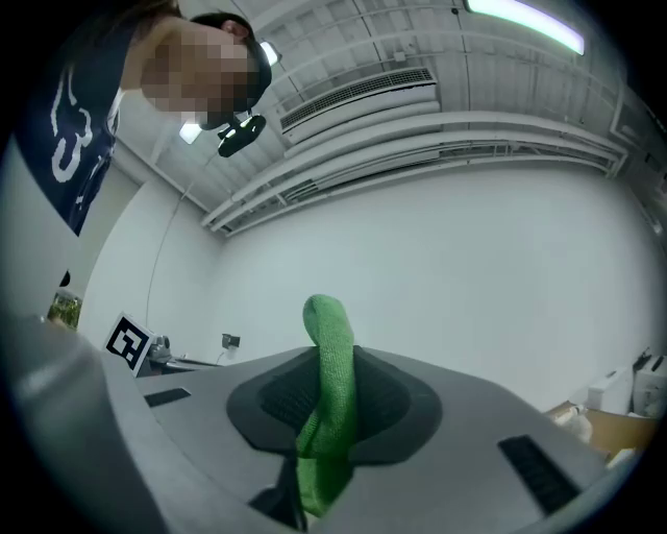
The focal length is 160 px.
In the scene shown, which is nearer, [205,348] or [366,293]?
[366,293]

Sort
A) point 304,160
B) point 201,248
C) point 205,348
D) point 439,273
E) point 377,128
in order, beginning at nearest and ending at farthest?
point 439,273 → point 377,128 → point 304,160 → point 205,348 → point 201,248

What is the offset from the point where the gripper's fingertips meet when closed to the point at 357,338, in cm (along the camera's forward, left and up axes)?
(88.2, -15.5, -41.5)

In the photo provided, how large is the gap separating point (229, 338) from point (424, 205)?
2.29 metres

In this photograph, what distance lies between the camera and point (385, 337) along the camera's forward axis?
91.8 centimetres

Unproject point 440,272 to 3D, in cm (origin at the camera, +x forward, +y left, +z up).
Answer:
(93.4, -69.2, -3.4)

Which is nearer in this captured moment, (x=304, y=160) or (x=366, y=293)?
(x=366, y=293)

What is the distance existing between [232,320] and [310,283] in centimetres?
115.7

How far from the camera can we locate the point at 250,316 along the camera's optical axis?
60.65 inches

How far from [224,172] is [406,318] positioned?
2843 mm

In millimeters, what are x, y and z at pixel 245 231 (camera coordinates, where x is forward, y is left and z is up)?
(2557, 1605, 652)

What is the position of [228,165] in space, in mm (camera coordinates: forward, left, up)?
(1742, 1502, 1440)

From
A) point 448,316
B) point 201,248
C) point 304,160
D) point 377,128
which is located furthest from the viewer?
point 201,248

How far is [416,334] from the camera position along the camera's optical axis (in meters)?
0.84

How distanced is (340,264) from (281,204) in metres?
1.37

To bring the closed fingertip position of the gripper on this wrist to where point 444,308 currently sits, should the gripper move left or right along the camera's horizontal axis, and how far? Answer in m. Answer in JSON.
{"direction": "right", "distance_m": 0.665}

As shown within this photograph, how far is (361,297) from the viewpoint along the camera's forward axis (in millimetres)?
1109

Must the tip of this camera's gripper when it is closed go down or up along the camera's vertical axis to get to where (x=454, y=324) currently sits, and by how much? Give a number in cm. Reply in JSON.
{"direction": "down", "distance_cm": 28.1}

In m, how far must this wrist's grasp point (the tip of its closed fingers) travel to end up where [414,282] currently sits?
1.03

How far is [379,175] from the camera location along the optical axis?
149.5cm

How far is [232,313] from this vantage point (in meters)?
1.71

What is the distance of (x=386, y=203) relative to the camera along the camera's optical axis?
1.40 meters

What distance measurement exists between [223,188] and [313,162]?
66.52 inches

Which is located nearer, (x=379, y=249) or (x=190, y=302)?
(x=379, y=249)

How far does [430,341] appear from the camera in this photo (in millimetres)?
787

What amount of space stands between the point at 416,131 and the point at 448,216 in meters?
0.83

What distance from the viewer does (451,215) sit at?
105.9cm
